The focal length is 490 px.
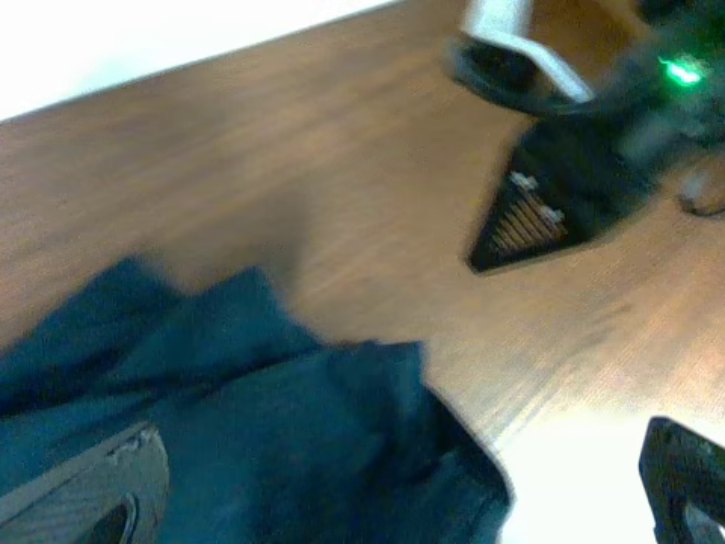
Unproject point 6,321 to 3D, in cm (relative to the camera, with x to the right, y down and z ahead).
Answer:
(-22.1, 3.1, 32.6)

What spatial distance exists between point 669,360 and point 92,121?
1.732ft

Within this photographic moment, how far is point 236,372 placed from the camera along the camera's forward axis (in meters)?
0.32

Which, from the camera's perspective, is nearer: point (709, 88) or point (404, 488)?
point (709, 88)

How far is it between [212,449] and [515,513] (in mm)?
209

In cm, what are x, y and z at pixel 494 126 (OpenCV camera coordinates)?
(13.9, -15.3, 50.4)

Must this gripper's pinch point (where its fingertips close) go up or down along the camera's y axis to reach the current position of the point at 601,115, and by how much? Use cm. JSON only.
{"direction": "up", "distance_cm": 10.2}

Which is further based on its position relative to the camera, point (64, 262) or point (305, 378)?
point (64, 262)

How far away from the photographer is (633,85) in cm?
19.5

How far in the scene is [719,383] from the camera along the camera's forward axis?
420mm

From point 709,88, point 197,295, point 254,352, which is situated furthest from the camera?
point 197,295

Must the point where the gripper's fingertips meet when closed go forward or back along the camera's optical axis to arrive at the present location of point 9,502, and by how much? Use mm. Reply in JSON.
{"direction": "back", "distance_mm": 27}

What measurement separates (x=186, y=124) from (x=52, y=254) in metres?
0.15

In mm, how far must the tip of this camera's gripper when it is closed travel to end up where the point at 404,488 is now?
222

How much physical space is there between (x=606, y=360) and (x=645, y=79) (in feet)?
0.91

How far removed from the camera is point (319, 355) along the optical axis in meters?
0.32

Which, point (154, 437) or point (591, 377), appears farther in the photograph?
point (591, 377)

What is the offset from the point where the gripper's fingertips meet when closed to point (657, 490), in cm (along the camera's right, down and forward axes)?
(4.6, 0.6, -1.0)

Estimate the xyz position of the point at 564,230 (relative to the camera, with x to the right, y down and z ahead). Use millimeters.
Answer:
(98, -20, 229)

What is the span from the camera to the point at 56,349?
310 mm

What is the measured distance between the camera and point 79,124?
40.0 centimetres

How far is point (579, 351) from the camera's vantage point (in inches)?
15.80

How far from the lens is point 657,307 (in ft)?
1.45

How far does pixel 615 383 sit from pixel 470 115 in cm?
29.6

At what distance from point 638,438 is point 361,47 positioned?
1.484 feet

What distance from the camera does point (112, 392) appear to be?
0.958 ft

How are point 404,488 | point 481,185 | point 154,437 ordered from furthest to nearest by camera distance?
1. point 481,185
2. point 404,488
3. point 154,437
